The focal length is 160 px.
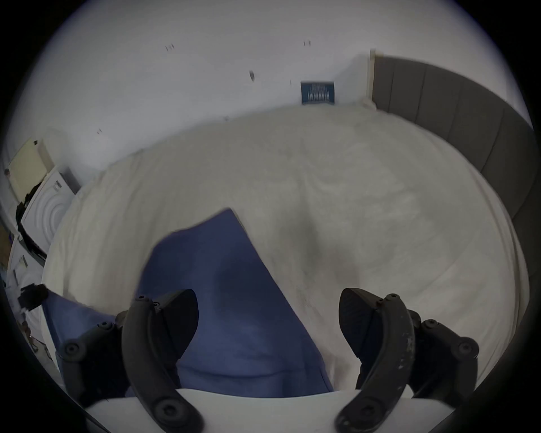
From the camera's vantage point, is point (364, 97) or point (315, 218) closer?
point (315, 218)

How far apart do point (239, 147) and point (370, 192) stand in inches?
11.47

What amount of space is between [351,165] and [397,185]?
3.49 inches

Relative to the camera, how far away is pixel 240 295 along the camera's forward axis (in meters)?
0.144

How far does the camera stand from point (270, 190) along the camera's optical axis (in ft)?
0.763

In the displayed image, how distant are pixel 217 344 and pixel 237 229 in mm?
131

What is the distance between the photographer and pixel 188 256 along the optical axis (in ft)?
0.572

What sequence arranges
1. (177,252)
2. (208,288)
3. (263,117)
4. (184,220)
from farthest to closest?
(263,117) → (184,220) → (177,252) → (208,288)

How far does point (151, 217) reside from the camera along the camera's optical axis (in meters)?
0.239

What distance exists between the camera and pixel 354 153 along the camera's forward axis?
0.271 m

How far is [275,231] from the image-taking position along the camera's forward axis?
188mm

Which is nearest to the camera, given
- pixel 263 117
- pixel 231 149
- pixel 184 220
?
pixel 184 220

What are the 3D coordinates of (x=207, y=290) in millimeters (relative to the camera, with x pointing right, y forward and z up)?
(-66, 148, -77)

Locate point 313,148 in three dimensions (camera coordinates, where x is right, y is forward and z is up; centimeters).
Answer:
(8.6, 29.8, 14.0)

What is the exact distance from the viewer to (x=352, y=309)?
8.2 centimetres

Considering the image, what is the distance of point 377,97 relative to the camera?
48.1 centimetres

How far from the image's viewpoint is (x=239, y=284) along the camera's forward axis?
15.2cm

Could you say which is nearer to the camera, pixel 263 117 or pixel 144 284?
pixel 144 284

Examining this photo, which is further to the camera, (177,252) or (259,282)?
(177,252)

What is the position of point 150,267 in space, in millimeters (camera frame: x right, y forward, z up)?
(-165, 172, -69)

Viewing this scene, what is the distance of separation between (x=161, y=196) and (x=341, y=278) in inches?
13.29

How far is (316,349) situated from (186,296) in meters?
0.116

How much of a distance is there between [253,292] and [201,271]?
6.4 cm
